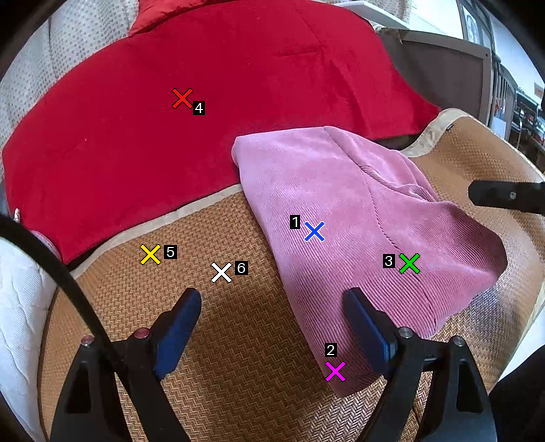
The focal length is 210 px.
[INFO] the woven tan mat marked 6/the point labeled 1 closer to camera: The point labeled 1
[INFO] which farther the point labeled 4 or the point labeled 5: The point labeled 4
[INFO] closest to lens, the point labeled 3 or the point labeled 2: The point labeled 2
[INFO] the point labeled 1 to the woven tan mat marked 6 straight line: 11.9 cm
